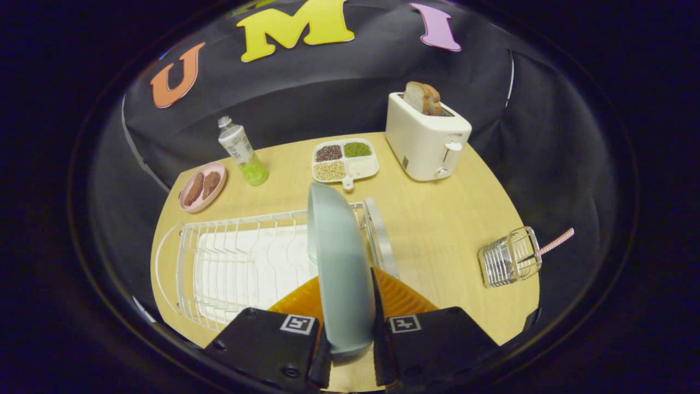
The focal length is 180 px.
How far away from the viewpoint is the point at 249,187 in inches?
16.54

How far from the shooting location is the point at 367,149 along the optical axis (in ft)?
1.659

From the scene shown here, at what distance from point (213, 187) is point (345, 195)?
40.6cm

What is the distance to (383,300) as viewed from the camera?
8.8cm

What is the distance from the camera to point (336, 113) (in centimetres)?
51.0

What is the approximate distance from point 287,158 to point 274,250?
32.6 centimetres

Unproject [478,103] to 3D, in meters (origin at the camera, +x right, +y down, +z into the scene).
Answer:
(0.516, -0.473, 0.472)

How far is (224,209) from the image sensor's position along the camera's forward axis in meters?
0.371

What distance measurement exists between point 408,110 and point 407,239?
0.329 meters

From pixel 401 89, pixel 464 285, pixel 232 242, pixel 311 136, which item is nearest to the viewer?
pixel 464 285

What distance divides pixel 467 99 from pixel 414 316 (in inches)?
31.05

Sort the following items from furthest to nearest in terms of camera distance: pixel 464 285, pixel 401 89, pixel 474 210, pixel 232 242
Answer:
pixel 401 89 → pixel 474 210 → pixel 232 242 → pixel 464 285

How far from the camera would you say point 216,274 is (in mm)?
260

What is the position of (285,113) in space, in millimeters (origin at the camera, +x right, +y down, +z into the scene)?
(-227, -330, 468)

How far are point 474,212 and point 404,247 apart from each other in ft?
0.743

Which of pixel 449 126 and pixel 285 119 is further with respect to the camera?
pixel 285 119

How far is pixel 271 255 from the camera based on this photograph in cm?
30.4

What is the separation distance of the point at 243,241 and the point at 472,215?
1.781ft

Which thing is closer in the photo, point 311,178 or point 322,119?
point 311,178

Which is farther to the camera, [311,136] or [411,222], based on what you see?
[311,136]

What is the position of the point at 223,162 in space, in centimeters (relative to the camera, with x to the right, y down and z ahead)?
(-49.3, -16.8, 50.5)

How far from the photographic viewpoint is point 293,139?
22.47 inches

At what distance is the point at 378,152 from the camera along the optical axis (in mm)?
512
